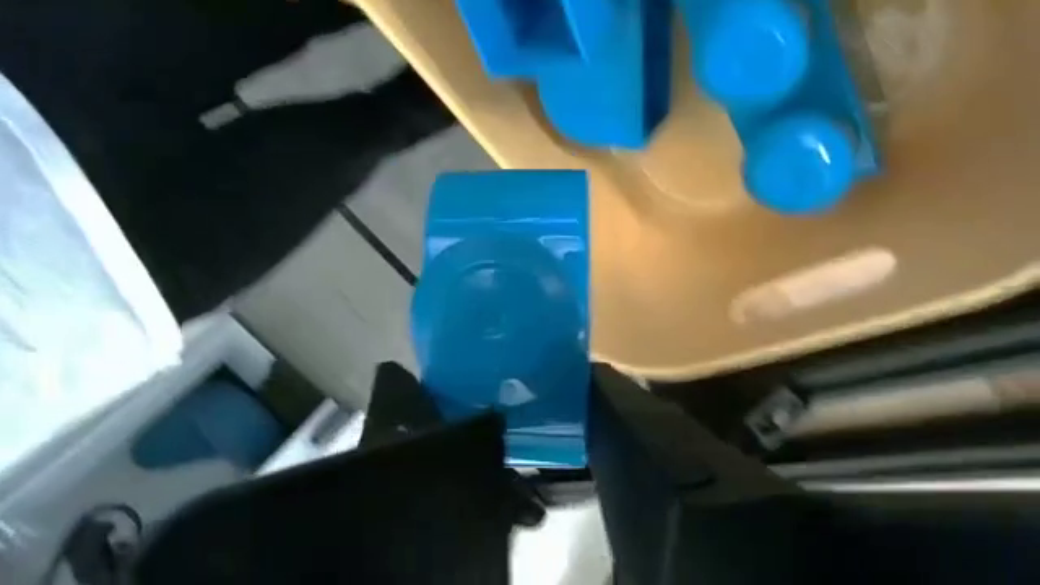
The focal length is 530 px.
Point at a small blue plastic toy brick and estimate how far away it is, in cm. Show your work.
Position in the image: (506, 351)
Endpoints: (411, 320), (587, 320)
Size in pixels = 587 - 411 = 176 px
Actual size ≈ 3.0 cm
Depth = focal length × actual size / size in pixels = 530 × 3.0 / 176 = 9.0 cm
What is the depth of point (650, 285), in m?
0.202
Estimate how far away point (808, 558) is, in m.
0.037
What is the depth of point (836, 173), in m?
0.132
